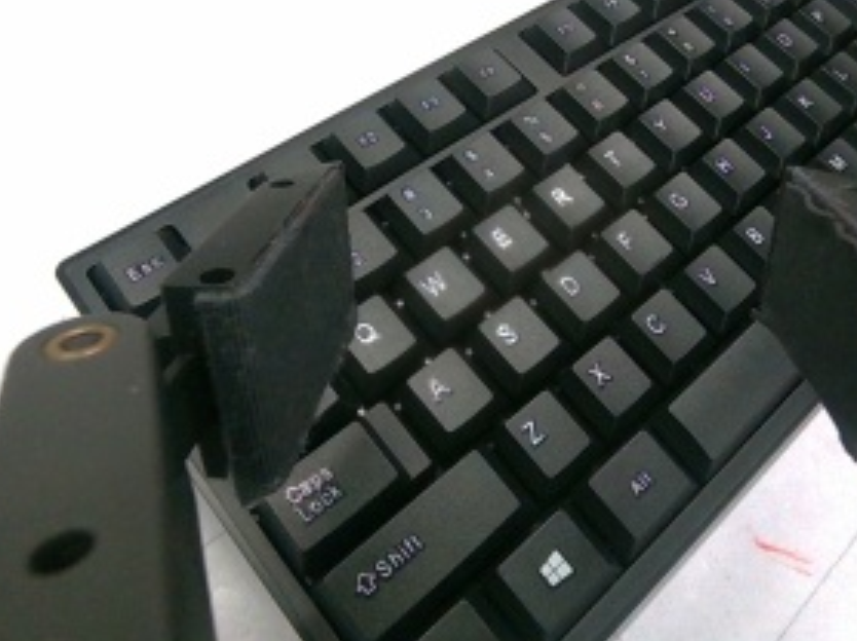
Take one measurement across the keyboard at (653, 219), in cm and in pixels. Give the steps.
True size ≈ 13.3 cm
Endpoints: (538, 7), (778, 448)
Size in the image = √((778 − 538)² + (448 − 7)²) = 502 px
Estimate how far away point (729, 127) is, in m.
0.183
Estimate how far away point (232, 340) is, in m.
0.074
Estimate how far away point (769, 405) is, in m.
0.147
